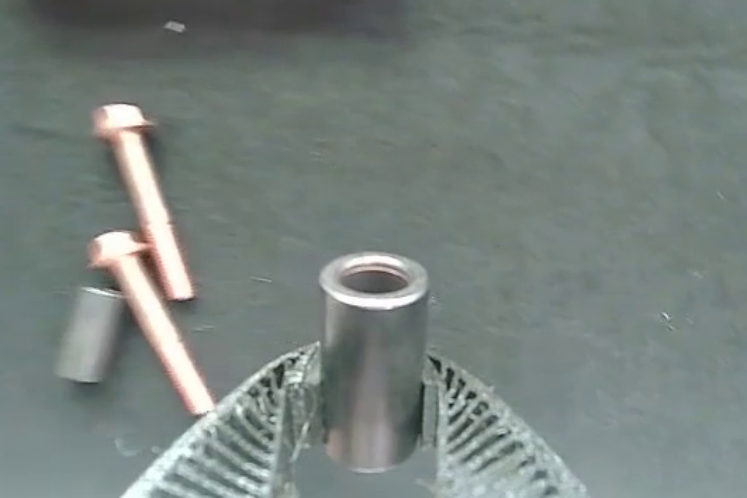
Let me know the length of the sleeve at pixel (374, 320). (in centimetres) Answer in a sentence. I'd guess 4.2 cm.
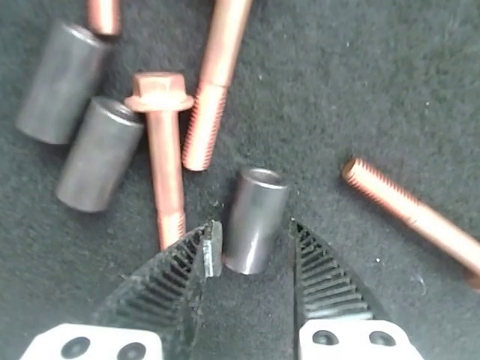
Let me know the length of the dark grey metal sleeve at pixel (255, 219). (in centimetres) Answer in a sentence. I'd guess 4.0 cm.
